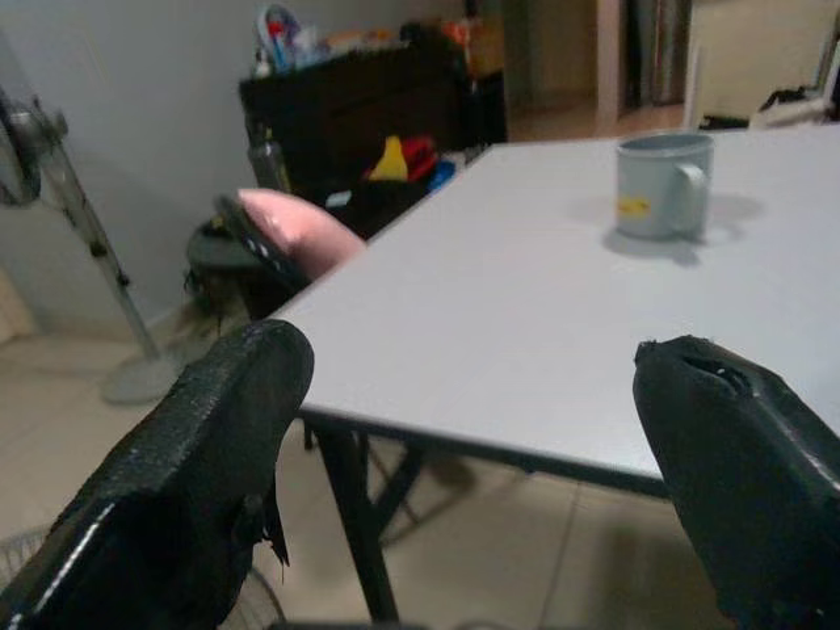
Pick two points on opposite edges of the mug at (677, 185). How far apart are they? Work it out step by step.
Actual span ≈ 7.5 cm
Edge pixels: (618, 185), (709, 185)
Span in the image = 709 - 618 = 91 px
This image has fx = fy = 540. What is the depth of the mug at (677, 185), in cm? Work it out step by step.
Depth = focal length · actual span / span in the image = 540 · 7.5 / 91 = 44.5 cm
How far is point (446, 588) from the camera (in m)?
0.952
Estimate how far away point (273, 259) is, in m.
0.764
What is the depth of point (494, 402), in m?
0.328
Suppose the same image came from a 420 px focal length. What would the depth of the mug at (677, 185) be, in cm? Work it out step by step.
Depth = focal length · actual span / span in the image = 420 · 7.5 / 91 = 34.6 cm
